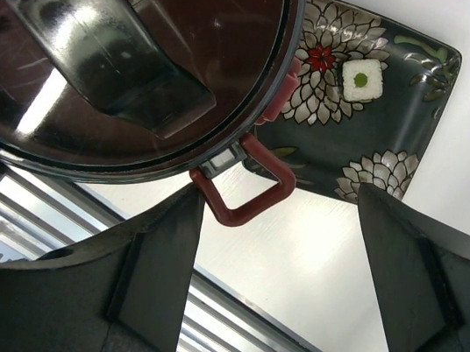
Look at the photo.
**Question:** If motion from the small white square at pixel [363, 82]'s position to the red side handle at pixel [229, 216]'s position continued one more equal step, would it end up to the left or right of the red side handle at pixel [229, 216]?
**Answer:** Left

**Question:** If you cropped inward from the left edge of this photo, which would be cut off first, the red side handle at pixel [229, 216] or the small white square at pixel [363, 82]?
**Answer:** The red side handle

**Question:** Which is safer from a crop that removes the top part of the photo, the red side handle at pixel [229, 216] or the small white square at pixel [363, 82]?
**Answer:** The red side handle

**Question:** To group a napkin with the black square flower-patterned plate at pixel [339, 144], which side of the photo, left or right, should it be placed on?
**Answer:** Right

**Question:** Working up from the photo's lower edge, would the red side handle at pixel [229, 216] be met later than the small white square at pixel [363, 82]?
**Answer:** No

